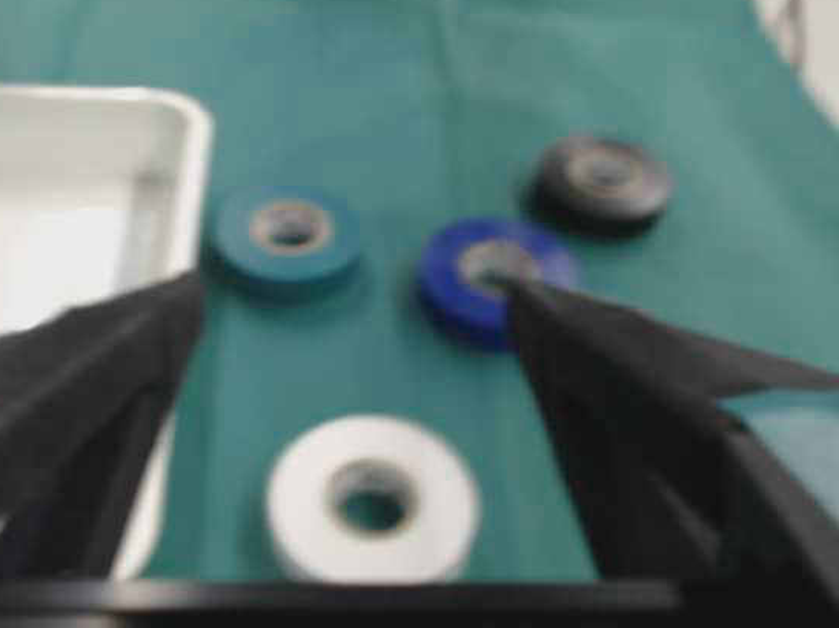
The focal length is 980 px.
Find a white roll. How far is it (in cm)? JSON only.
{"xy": [375, 455], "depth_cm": 38.3}
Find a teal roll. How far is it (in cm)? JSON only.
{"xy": [288, 243], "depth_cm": 49.7}
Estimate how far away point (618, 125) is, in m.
0.604
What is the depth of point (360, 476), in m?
0.385
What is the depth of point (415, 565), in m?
0.349
